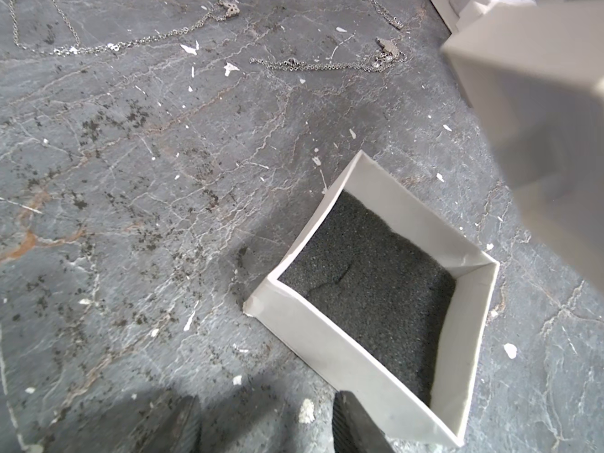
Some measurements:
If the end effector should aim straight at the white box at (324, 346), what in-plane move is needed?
right by 0.019 m, then up by 0.014 m
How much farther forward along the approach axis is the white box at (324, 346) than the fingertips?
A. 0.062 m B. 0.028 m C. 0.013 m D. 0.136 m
C.
